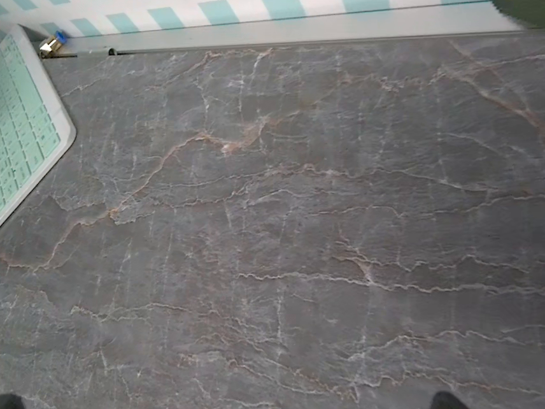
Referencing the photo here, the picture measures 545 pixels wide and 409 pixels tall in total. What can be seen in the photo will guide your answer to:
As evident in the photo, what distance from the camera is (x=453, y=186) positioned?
21.0 centimetres

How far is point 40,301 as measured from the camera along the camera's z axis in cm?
29.7

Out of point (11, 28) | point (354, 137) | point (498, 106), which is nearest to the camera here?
point (498, 106)

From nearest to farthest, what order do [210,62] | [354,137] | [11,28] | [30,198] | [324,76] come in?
1. [354,137]
2. [324,76]
3. [210,62]
4. [30,198]
5. [11,28]

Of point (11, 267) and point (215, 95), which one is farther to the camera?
point (11, 267)

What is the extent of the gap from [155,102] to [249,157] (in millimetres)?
106

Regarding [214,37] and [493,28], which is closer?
[493,28]

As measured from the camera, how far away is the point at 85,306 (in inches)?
10.92

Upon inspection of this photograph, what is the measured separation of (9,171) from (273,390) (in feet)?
1.04

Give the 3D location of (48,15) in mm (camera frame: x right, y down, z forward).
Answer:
(-247, -193, 436)

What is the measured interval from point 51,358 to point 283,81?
228 millimetres

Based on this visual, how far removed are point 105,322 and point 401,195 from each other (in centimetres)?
19.1

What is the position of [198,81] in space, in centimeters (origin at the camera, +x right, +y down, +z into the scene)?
(-5.7, -8.6, 31.0)

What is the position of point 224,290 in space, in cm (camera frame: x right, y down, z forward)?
(-2.9, 4.4, 23.9)

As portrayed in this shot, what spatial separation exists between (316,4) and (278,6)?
30 mm

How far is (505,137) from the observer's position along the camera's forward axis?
20.8 centimetres

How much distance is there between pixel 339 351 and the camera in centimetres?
20.3

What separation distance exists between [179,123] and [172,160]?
0.091 feet

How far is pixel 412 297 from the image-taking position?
19.9 cm

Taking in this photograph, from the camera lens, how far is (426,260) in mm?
202

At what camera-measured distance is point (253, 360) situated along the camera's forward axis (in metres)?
0.22

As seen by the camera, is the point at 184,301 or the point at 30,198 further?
the point at 30,198

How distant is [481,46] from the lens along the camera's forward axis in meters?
0.23
